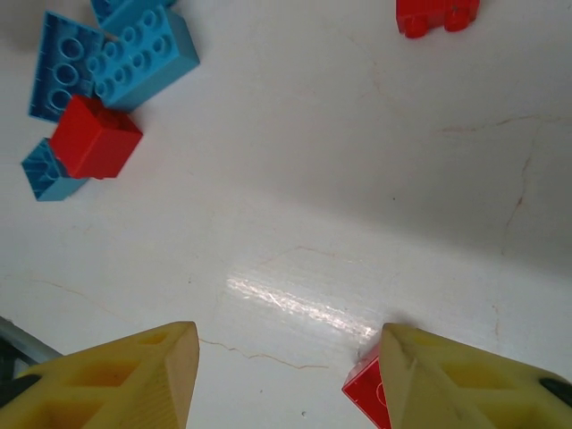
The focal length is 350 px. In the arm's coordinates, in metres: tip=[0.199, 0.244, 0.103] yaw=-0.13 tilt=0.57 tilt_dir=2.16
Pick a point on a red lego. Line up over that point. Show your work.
Red lego: at (94, 140)
Spot straight below the gripper: (358, 273)
Offset right in the image ≈ -0.147 m
Offset up in the image ≈ 0.070 m
Image right, in the arm's axes = (cos(yaw), sin(yaw)) = (cos(-0.13), sin(-0.13)) = (0.992, -0.130)
Image up, in the arm's axes = (-sin(yaw), cos(yaw)) = (0.130, 0.992)
Move = offset right * image right + offset up * image up = -0.147 * (0.992, -0.130) + 0.070 * (0.130, 0.992) = (-0.137, 0.089) m
New position = tip + move = (0.199, 0.244) + (-0.137, 0.089) = (0.062, 0.333) m
Length of the move = sqrt((-0.137)^2 + 0.089^2) = 0.163 m
Lined up before moving (within 0.02 m)? 0.163 >= 0.02, so no
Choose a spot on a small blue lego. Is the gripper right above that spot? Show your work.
Small blue lego: at (50, 182)
Spot straight below the gripper: (358, 273)
Offset right in the image ≈ -0.213 m
Offset up in the image ≈ 0.047 m
Image right, in the arm's axes = (cos(yaw), sin(yaw)) = (cos(-0.13), sin(-0.13)) = (0.992, -0.130)
Image up, in the arm's axes = (-sin(yaw), cos(yaw)) = (0.130, 0.992)
Move = offset right * image right + offset up * image up = -0.213 * (0.992, -0.130) + 0.047 * (0.130, 0.992) = (-0.205, 0.074) m
New position = tip + move = (0.199, 0.244) + (-0.205, 0.074) = (-0.006, 0.318) m
Length of the move = sqrt((-0.205)^2 + 0.074^2) = 0.218 m
Lined up (within 0.02 m)? 0.218 >= 0.02, so no
